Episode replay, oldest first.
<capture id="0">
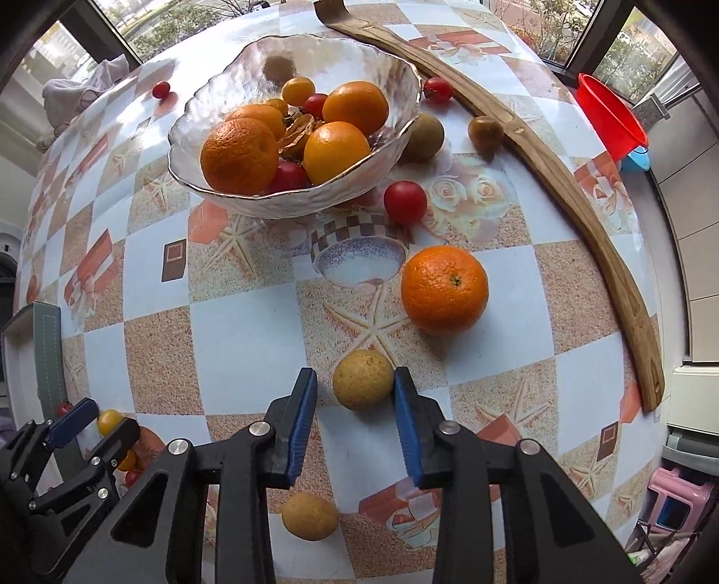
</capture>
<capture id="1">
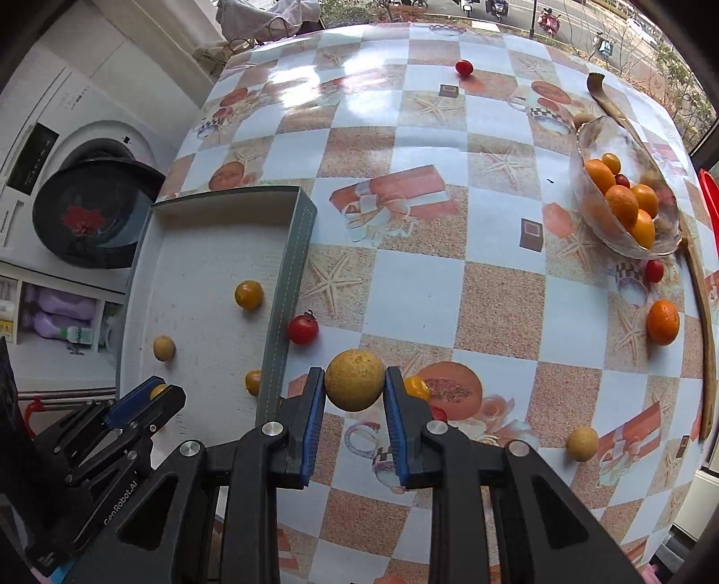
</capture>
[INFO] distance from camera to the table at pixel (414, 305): 192 millimetres
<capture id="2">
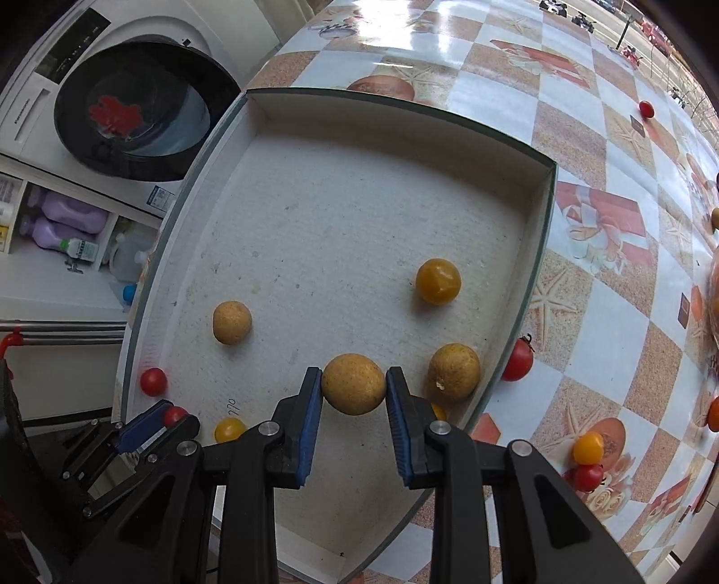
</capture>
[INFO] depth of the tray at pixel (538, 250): 104 millimetres
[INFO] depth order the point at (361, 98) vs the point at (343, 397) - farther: the point at (361, 98)
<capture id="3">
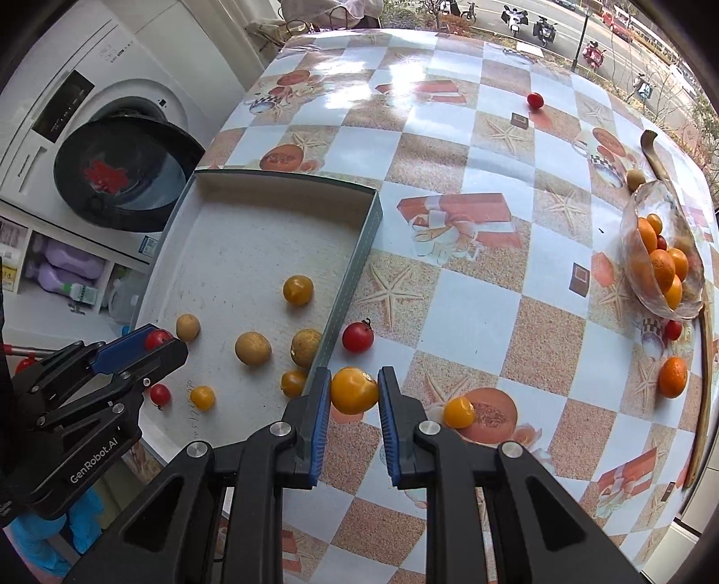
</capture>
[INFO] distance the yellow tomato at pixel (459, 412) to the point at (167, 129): 624 millimetres
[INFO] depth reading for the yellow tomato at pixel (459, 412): 163 millimetres
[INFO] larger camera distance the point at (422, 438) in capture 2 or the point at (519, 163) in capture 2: the point at (519, 163) in capture 2
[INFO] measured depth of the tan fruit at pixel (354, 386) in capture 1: 106 millimetres
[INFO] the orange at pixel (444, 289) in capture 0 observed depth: 99 millimetres
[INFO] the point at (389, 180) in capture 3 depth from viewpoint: 222 millimetres
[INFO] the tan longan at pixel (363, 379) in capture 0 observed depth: 109 millimetres
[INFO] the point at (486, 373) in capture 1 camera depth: 172 millimetres
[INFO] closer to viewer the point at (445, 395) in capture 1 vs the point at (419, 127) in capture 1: the point at (445, 395) in capture 1
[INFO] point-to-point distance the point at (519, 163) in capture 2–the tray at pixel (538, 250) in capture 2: 55 millimetres
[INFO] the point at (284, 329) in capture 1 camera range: 199 millimetres
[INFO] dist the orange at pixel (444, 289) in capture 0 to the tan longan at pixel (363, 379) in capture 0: 48 millimetres
